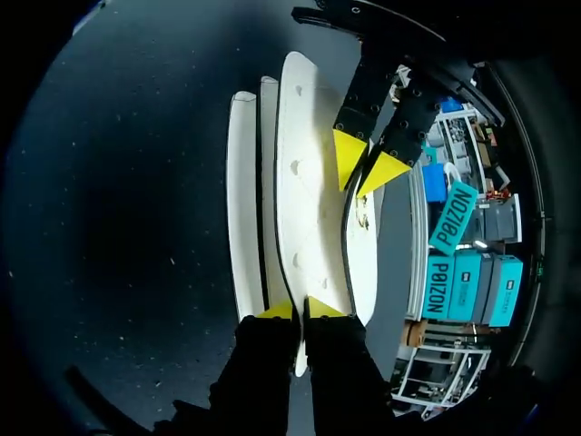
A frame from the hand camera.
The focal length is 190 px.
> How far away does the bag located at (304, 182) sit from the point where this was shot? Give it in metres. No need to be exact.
0.10 m
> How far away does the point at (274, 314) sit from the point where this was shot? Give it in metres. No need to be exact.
0.08 m
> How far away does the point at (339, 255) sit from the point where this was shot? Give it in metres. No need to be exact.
0.13 m
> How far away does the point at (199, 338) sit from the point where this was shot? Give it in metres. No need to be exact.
0.09 m
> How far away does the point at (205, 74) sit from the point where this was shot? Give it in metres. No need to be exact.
0.10 m
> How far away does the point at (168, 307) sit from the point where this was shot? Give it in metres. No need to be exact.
0.08 m
